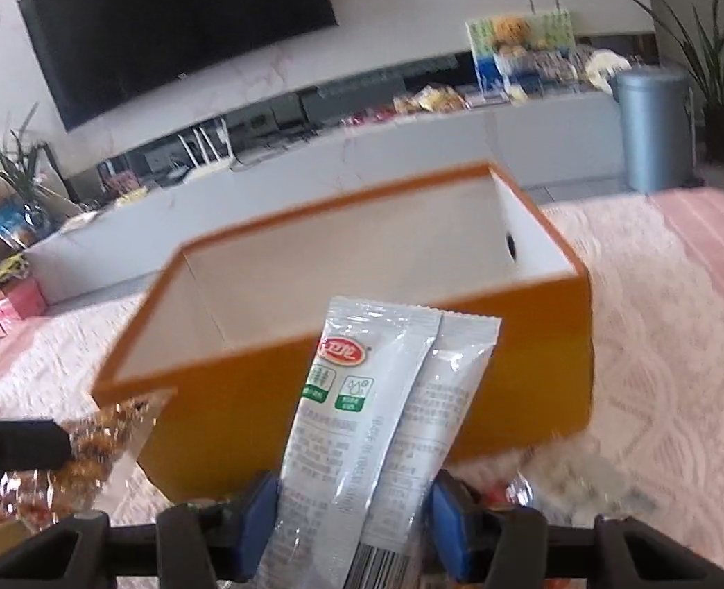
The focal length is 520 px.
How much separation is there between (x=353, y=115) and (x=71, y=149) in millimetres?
1229

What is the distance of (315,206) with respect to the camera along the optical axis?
17.20 inches

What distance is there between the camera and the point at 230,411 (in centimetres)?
27.8

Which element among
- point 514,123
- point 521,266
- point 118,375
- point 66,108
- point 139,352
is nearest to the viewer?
point 118,375

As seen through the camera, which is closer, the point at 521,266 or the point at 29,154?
the point at 521,266

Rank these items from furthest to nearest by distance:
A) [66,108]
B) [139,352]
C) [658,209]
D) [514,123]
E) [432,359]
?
[66,108]
[514,123]
[658,209]
[139,352]
[432,359]

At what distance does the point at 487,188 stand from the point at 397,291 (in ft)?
0.410

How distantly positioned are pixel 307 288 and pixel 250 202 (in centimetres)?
141.4

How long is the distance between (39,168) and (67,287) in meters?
0.569

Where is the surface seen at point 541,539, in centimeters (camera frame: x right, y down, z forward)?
(3.1, 4.1, 7.8)

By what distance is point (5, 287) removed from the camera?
1.859m

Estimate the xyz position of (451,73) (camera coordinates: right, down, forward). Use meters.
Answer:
(0.330, -0.828, 1.795)

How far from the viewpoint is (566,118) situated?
1546 millimetres

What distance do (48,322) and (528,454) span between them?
0.753 m

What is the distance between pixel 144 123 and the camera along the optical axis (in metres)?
1.903

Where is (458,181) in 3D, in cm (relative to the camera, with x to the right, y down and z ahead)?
(8.0, -9.6, 42.6)

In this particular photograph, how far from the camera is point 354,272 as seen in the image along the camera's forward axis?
1.530 feet

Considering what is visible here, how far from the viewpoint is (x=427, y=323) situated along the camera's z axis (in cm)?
15.5

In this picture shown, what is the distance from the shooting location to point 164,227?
187.5 centimetres

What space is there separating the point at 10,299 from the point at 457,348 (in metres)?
2.319

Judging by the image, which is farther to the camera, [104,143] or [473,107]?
[104,143]

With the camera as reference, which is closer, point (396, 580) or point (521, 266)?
point (396, 580)

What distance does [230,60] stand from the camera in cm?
175.5
